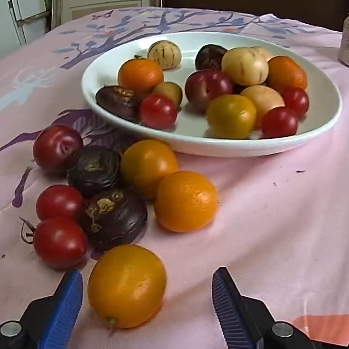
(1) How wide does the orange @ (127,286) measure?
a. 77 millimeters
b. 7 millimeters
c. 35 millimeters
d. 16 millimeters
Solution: c.
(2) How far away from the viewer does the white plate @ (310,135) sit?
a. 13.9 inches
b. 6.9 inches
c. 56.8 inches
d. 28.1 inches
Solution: b.
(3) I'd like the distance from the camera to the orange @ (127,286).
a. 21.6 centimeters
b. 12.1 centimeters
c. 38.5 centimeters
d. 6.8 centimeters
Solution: b.
